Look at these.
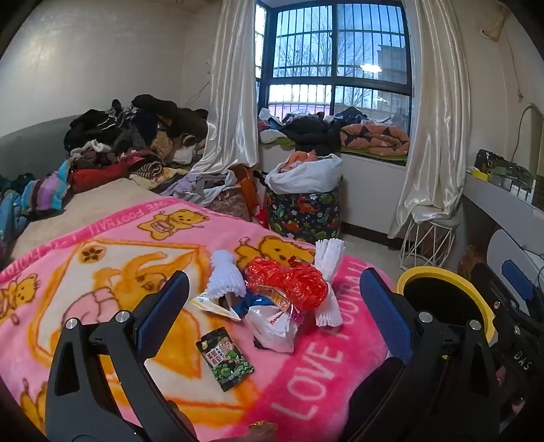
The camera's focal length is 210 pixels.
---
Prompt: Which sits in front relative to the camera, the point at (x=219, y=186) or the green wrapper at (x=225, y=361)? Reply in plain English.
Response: From the camera's viewpoint, the closer of the point at (x=219, y=186) and the green wrapper at (x=225, y=361) is the green wrapper at (x=225, y=361).

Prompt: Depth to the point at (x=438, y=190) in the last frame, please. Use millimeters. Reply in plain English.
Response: The z-distance from the camera to the point at (x=438, y=190) in the last frame is 1035 millimetres.

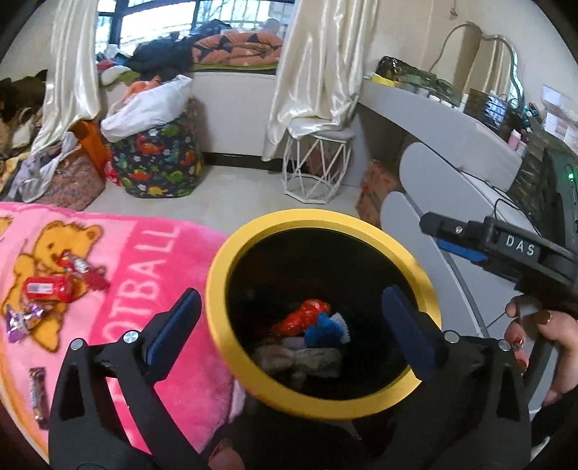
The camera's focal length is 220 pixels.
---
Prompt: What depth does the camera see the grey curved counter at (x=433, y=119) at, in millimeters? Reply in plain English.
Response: From the lens, the grey curved counter at (x=433, y=119) is about 502 millimetres away.

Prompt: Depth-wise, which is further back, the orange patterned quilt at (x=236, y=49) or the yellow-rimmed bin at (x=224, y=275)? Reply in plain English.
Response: Comparing how far the orange patterned quilt at (x=236, y=49) and the yellow-rimmed bin at (x=224, y=275) are from the camera, the farther is the orange patterned quilt.

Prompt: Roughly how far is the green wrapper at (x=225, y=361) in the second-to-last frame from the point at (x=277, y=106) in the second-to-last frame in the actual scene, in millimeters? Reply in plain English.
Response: The green wrapper at (x=225, y=361) in the second-to-last frame and the point at (x=277, y=106) in the second-to-last frame are 2740 millimetres apart.

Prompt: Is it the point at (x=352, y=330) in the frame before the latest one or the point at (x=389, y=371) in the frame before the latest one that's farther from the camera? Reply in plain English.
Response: For the point at (x=352, y=330) in the frame before the latest one versus the point at (x=389, y=371) in the frame before the latest one, the deeper object is the point at (x=352, y=330) in the frame before the latest one.

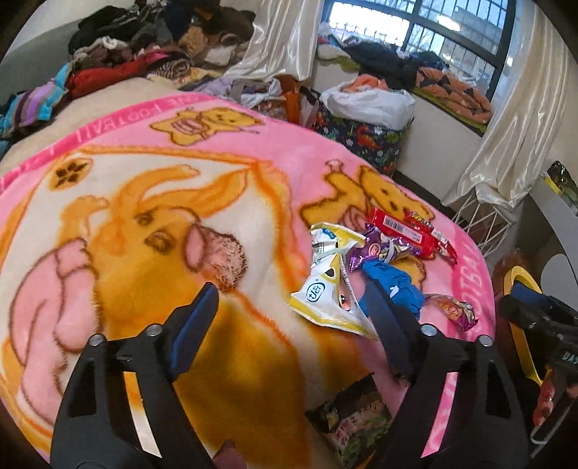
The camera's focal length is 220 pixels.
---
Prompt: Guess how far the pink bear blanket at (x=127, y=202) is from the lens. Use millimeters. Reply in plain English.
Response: From where the picture was taken, the pink bear blanket at (x=127, y=202) is about 202 millimetres away.

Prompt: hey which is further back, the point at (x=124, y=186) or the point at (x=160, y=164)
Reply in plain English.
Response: Comparing the point at (x=160, y=164) and the point at (x=124, y=186), the more distant object is the point at (x=160, y=164).

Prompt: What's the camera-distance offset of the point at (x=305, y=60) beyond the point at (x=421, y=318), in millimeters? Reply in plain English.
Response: The point at (x=305, y=60) sits deeper in the scene than the point at (x=421, y=318), by 1048 millimetres.

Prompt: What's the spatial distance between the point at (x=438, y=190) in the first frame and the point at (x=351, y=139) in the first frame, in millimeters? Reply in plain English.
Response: A straight line from the point at (x=438, y=190) in the first frame to the point at (x=351, y=139) in the first frame would be 748 millimetres long.

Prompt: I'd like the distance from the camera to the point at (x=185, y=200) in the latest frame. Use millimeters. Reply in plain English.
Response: The camera sees the point at (x=185, y=200) in the latest frame at a depth of 218 millimetres.

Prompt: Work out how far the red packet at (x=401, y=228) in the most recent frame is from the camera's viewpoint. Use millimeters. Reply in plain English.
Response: By my estimate, the red packet at (x=401, y=228) in the most recent frame is 242 millimetres from the camera.

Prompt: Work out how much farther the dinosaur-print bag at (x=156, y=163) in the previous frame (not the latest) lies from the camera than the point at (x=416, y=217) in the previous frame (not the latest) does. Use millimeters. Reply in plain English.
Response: The difference in camera distance, the dinosaur-print bag at (x=156, y=163) in the previous frame (not the latest) minus the point at (x=416, y=217) in the previous frame (not the latest), is 305 millimetres.

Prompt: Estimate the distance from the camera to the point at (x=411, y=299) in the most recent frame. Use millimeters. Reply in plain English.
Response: In camera coordinates, the point at (x=411, y=299) in the most recent frame has a depth of 168 millimetres.

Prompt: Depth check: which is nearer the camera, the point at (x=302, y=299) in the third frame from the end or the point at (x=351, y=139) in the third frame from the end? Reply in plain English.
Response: Between the point at (x=302, y=299) in the third frame from the end and the point at (x=351, y=139) in the third frame from the end, the one that comes first in depth is the point at (x=302, y=299) in the third frame from the end.

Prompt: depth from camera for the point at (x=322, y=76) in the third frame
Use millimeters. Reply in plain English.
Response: The point at (x=322, y=76) in the third frame is at a depth of 1373 millimetres.

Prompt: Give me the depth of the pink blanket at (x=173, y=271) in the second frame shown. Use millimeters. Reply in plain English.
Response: From the lens, the pink blanket at (x=173, y=271) in the second frame shown is about 235 millimetres away.

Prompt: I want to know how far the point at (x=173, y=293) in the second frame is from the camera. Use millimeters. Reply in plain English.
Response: The point at (x=173, y=293) in the second frame is at a depth of 214 millimetres.

